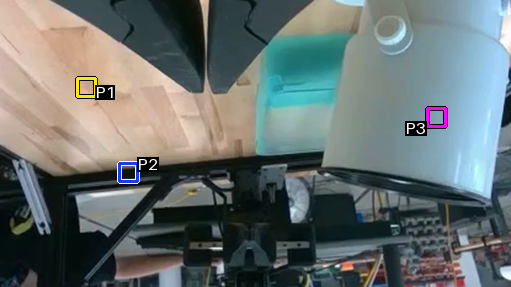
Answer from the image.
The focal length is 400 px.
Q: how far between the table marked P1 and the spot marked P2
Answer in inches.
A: 12.6
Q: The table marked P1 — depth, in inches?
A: 19.1
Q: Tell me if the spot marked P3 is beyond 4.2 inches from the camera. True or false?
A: True.
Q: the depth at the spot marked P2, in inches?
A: 30.5
